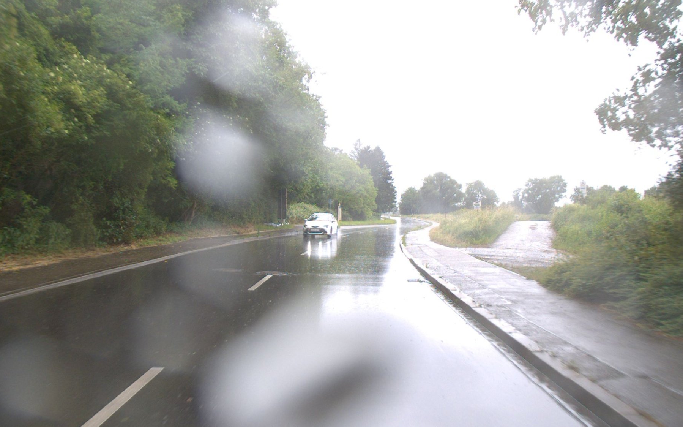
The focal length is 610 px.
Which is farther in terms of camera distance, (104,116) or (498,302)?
(104,116)

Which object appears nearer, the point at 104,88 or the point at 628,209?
the point at 628,209

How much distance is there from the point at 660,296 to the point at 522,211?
116 feet

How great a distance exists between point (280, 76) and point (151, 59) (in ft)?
49.2

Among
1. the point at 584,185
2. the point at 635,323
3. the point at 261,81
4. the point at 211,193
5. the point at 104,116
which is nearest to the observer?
the point at 635,323

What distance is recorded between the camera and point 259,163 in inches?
1565

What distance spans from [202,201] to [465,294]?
71.9 feet

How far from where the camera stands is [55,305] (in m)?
19.0

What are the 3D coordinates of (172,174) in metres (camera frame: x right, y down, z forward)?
(-7.08, -1.57, 25.65)

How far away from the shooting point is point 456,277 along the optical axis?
43.4 ft

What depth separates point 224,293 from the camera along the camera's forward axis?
34759mm

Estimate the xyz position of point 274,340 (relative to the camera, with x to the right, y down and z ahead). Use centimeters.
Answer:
(-80, 144, 729)

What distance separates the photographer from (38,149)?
16127 mm

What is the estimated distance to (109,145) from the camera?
63.5ft

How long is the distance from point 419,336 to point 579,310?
2.64 m

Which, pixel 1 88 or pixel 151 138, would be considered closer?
pixel 1 88

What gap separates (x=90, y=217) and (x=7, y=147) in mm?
3900

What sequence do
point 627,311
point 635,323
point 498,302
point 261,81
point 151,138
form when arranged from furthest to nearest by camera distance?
point 261,81 > point 151,138 > point 498,302 > point 627,311 > point 635,323

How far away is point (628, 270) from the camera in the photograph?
28.8 ft

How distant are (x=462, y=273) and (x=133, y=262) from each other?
8.76 meters

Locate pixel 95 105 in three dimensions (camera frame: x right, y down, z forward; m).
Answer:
(-6.91, -2.88, 17.20)

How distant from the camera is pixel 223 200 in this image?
34.9 meters

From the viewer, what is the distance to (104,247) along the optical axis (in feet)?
68.7
